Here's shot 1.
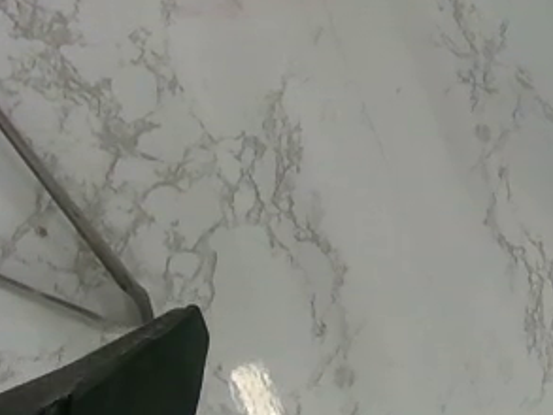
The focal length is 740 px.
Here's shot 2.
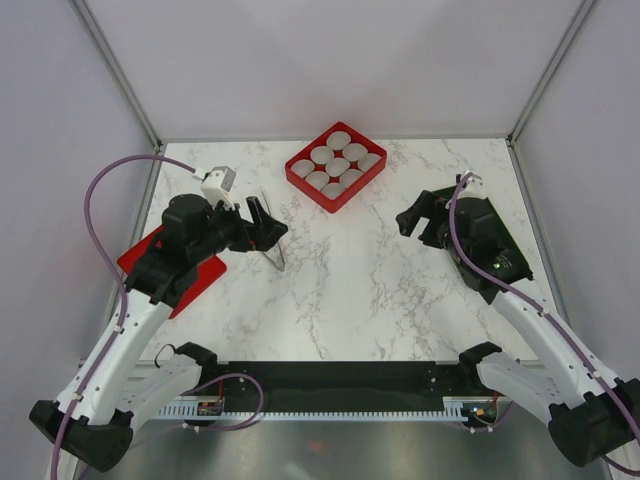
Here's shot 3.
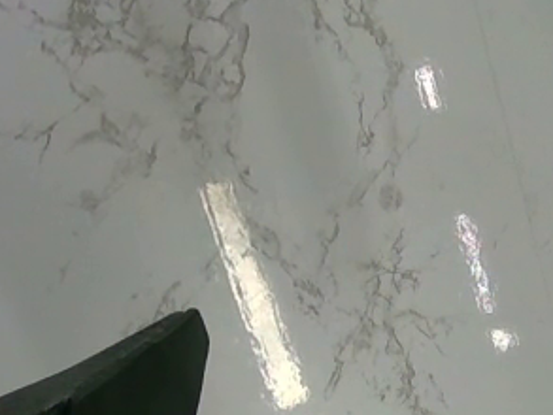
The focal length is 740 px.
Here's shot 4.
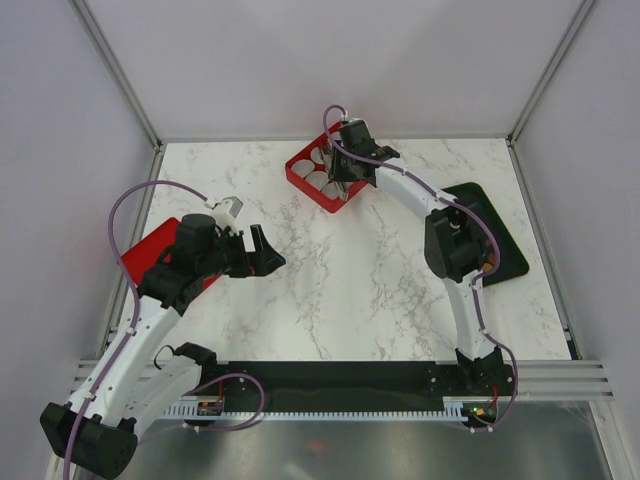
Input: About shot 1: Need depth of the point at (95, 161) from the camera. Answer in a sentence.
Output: The camera sees the point at (95, 161) at a depth of 41.3 cm.
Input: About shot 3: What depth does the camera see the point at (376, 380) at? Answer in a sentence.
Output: The point at (376, 380) sits 35.1 cm from the camera.
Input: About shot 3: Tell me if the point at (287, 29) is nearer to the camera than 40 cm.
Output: yep
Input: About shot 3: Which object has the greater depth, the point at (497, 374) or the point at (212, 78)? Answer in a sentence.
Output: Ranking the point at (497, 374) and the point at (212, 78) by depth, the farther comes out as the point at (497, 374).
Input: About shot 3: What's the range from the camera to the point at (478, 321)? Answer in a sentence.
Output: Judging by eye, the point at (478, 321) is 37.2 cm from the camera.
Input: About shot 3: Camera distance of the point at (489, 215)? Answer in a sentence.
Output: The point at (489, 215) lies at roughly 37.5 cm from the camera.
